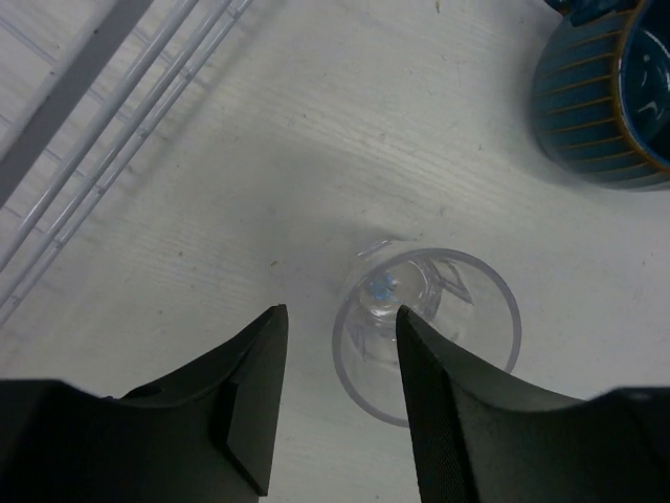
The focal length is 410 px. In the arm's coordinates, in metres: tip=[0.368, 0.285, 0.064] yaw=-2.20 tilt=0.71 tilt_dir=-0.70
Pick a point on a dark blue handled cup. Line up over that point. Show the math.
Dark blue handled cup: pixel (601, 84)
Where the gripper would land: (333, 276)
Gap right in the picture ≈ 0.089 m
Gap up in the picture ≈ 0.077 m
Picture right, in the arm's axes = (cos(yaw), sin(yaw)) = (cos(-2.20), sin(-2.20)) = (-0.589, -0.808)
Picture up, in the arm's axes = (-sin(yaw), cos(yaw)) = (0.808, -0.589)
Move = gap right × picture right + gap up × picture up = 0.089 × (-0.589, -0.808) + 0.077 × (0.808, -0.589) = (0.010, -0.117) m
Goal = tip + move = (0.368, 0.285) + (0.010, -0.117) = (0.378, 0.168) m
Distance to move = √(0.010² + (-0.117)²) = 0.117 m
Already lined up (within 0.02 m)? 0.117 ≥ 0.02, so no
